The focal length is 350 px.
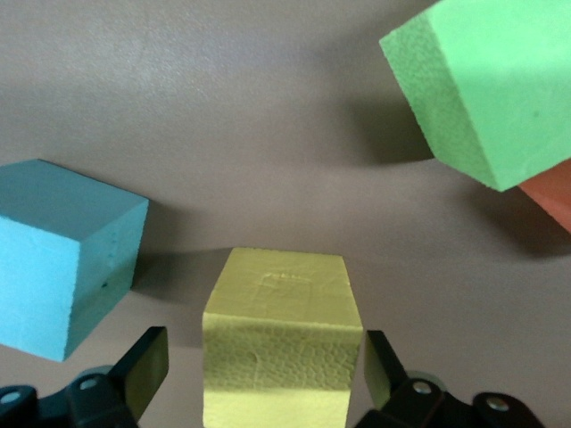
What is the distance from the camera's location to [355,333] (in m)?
0.127

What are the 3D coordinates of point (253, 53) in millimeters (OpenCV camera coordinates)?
(-15, -73, 153)

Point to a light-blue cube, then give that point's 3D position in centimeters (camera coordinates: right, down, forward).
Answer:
[62, 255], at (-8.3, 1.4, 12.6)

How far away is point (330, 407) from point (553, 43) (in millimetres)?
143

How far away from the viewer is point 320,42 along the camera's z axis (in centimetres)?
15.1

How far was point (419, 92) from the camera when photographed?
0.442 ft

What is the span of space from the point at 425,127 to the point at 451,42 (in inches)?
2.39

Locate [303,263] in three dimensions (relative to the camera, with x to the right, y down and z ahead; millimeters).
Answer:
(8, 23, 172)

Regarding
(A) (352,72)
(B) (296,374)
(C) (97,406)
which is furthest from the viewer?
(A) (352,72)

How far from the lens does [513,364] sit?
0.671 ft

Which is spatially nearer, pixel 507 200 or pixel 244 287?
pixel 244 287

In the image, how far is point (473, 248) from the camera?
0.181 meters

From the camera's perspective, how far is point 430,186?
0.560 ft

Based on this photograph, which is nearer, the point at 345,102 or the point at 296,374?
the point at 296,374

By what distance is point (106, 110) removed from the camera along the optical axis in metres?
0.164

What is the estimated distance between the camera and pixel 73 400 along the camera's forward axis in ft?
0.317

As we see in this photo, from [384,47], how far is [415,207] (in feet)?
0.251

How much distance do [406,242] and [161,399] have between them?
0.183 metres
